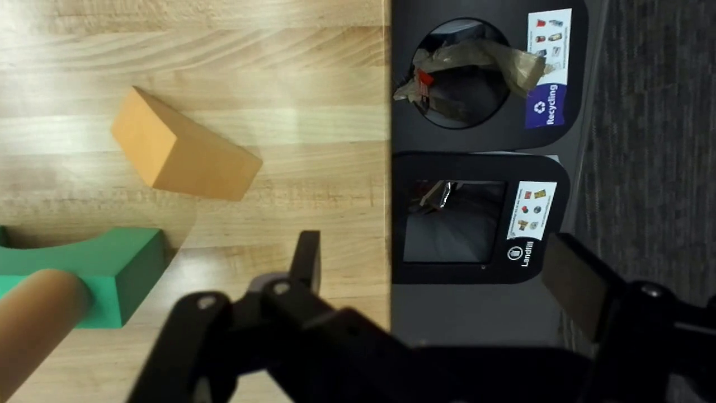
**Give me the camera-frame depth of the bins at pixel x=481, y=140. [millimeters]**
777 millimeters or so.

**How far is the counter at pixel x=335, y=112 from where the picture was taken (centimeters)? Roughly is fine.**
30 centimeters.

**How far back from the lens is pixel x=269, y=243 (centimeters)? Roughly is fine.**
About 33 centimeters.

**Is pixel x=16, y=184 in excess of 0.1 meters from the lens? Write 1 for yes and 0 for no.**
1

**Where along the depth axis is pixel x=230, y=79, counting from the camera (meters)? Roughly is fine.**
Close to 0.29 meters.

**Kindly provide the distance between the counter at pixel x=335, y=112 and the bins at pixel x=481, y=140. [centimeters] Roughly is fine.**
They're about 54 centimeters apart.

